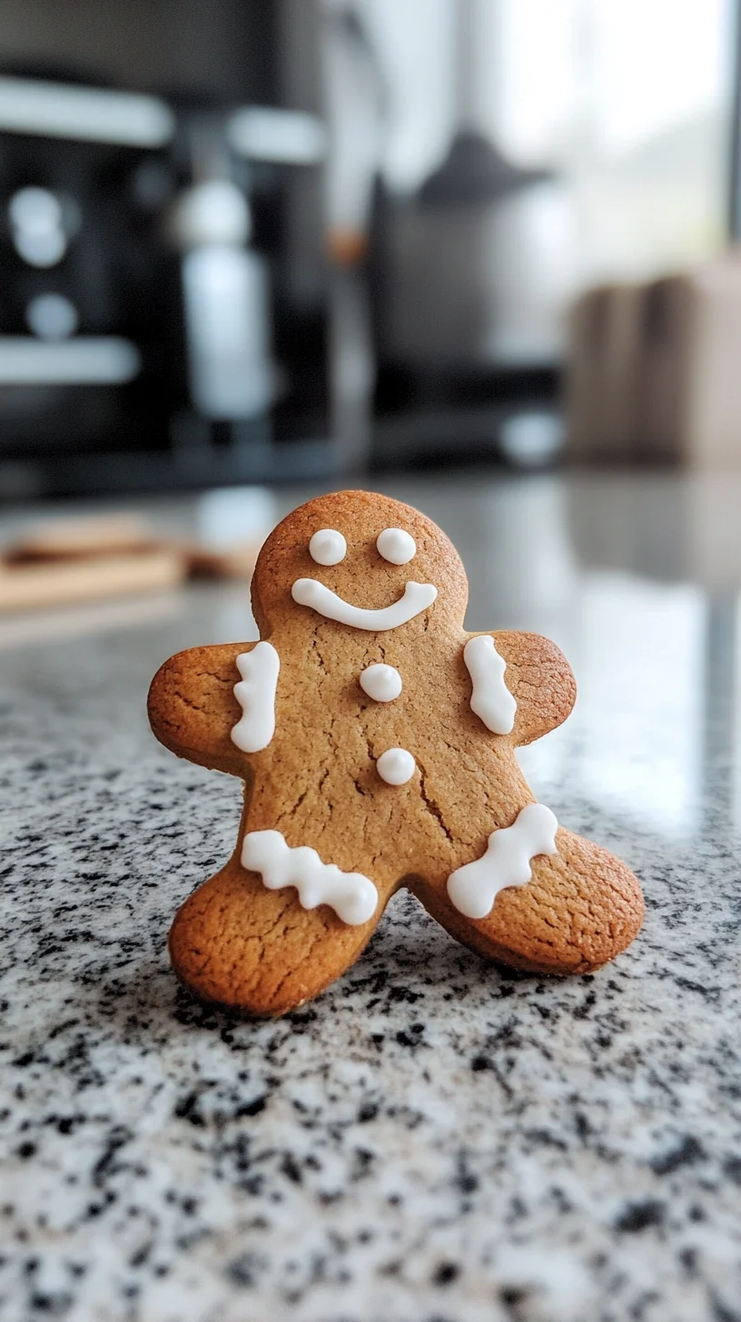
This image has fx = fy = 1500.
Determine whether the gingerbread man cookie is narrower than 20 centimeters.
Yes.
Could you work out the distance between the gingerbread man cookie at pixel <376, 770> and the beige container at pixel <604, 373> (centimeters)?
142.5 centimeters.
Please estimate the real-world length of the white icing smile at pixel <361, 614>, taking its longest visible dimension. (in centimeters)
2.4 centimeters.
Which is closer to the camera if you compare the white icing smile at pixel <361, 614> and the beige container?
The white icing smile.
